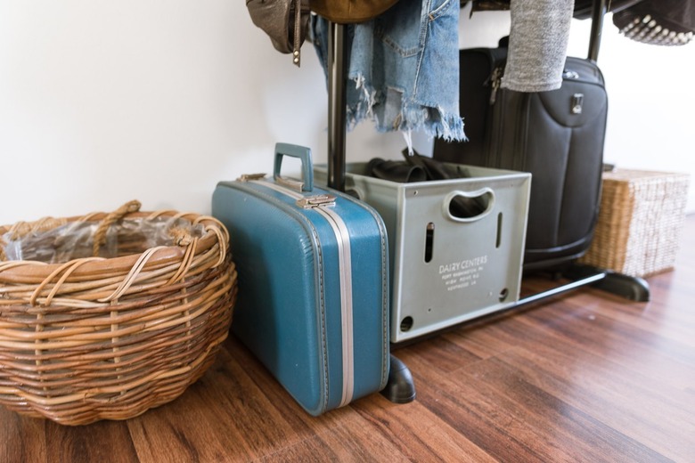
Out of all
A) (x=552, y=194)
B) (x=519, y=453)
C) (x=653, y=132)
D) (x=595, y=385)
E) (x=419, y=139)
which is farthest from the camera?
(x=653, y=132)

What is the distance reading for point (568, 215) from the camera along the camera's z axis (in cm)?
121

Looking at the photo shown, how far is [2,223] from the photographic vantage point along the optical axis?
92 cm

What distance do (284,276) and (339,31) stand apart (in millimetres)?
481

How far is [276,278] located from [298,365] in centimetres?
15

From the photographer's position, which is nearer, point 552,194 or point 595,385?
point 595,385

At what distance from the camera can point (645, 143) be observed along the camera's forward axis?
2.12 metres

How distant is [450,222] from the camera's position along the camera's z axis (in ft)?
2.98

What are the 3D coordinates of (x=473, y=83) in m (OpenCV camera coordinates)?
(0.32, -0.37, 1.14)

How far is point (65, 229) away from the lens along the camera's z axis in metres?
0.91

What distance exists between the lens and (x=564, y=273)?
4.78 ft

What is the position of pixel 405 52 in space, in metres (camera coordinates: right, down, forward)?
(0.11, -0.34, 0.87)

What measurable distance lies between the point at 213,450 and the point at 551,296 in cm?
92

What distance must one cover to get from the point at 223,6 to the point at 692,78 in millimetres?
2288

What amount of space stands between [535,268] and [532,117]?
1.31ft

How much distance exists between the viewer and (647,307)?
125 cm

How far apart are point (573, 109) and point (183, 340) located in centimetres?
103

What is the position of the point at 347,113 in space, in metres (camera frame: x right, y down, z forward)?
(0.00, -0.27, 1.03)

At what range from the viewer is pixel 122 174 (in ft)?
3.34

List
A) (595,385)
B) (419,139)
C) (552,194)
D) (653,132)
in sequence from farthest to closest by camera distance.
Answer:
1. (653,132)
2. (419,139)
3. (552,194)
4. (595,385)

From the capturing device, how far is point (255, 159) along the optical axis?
3.80ft

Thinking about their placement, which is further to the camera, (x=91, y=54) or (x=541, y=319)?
(x=541, y=319)

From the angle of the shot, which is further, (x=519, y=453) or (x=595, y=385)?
(x=595, y=385)
